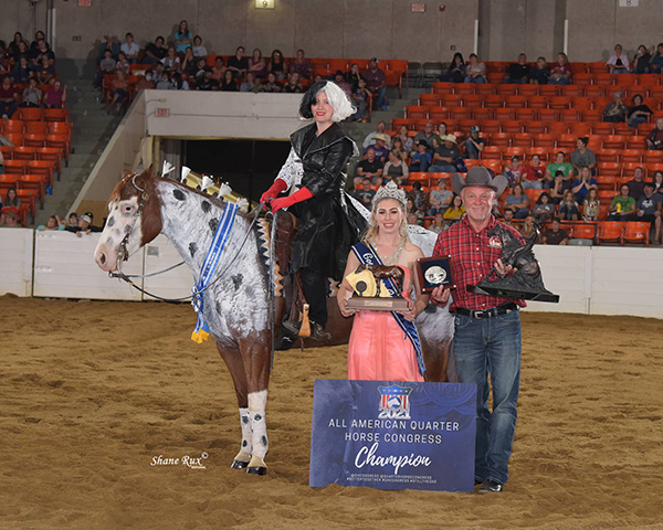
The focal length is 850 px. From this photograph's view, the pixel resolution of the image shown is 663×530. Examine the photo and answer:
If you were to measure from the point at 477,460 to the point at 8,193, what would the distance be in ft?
47.9

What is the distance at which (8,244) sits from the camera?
1541 centimetres

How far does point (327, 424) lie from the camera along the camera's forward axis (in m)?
5.02

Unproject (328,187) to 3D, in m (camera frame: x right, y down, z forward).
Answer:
(-0.02, -0.51, 5.61)

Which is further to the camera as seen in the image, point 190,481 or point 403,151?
point 403,151

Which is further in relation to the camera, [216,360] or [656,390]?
[216,360]

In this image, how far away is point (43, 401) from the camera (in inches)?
302

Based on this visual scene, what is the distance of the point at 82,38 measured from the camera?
24.8 m

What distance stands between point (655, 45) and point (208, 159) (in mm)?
13067

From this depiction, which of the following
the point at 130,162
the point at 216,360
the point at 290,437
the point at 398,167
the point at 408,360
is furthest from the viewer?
the point at 130,162

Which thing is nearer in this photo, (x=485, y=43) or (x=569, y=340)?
(x=569, y=340)

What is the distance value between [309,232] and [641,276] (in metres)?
10.5

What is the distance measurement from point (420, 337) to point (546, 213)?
10595mm

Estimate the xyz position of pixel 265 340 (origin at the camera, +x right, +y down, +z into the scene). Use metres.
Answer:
(-0.43, 0.50, 5.58)

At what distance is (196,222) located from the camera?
5680 millimetres

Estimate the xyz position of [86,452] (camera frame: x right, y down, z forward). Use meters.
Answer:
(-1.71, 1.31, 5.95)

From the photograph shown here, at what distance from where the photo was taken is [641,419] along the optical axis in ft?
23.9

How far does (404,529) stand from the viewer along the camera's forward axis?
172 inches

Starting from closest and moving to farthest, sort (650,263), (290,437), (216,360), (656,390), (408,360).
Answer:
1. (408,360)
2. (290,437)
3. (656,390)
4. (216,360)
5. (650,263)

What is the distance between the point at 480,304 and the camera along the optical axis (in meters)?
5.09

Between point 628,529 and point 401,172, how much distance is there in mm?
13369

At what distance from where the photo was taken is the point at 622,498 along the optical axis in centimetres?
503

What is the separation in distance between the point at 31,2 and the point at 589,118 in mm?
16140
